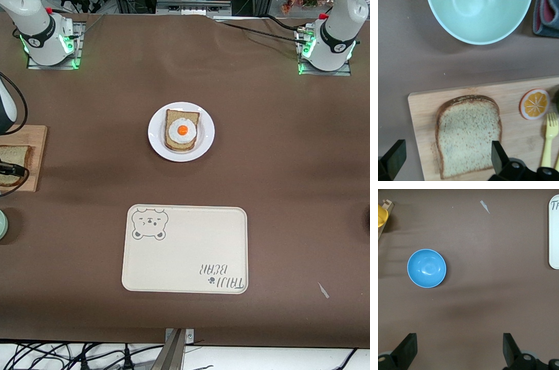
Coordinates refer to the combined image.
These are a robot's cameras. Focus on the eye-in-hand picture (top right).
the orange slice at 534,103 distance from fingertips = 0.170 metres
